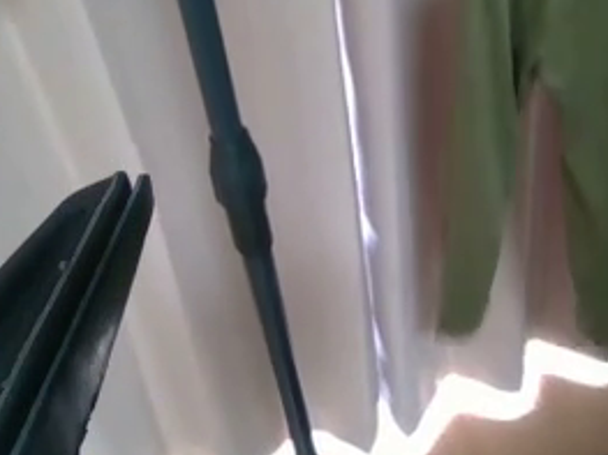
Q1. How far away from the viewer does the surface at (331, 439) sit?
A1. 107.1 centimeters

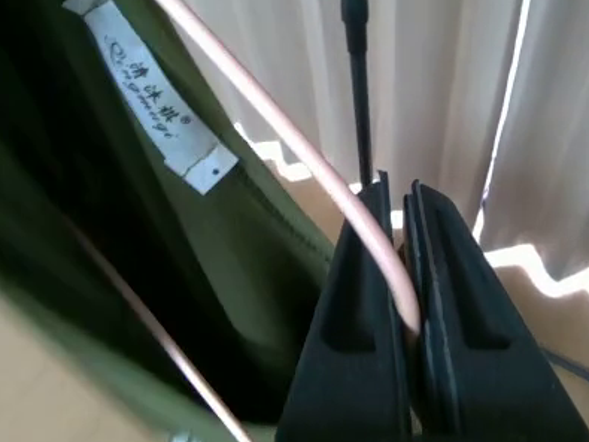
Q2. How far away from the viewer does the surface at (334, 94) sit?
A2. 92.3 centimeters

